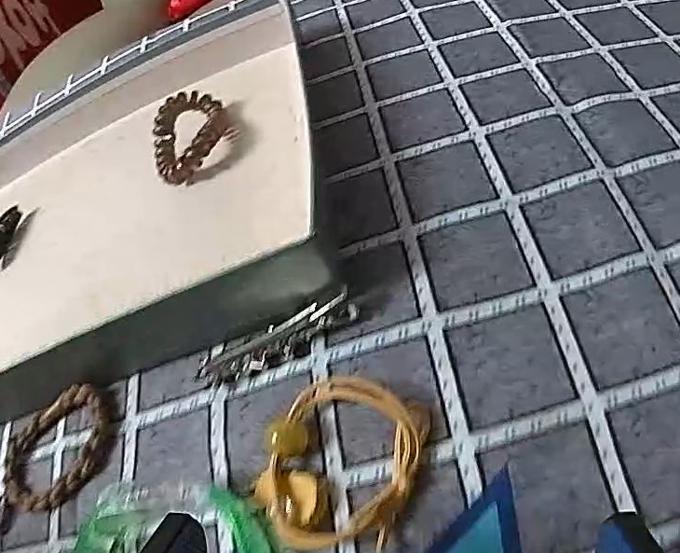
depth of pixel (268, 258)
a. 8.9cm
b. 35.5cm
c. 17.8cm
c
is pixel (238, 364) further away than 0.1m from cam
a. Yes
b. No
a
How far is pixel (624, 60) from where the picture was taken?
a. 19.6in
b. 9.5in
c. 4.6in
b
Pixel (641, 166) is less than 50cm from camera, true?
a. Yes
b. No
a
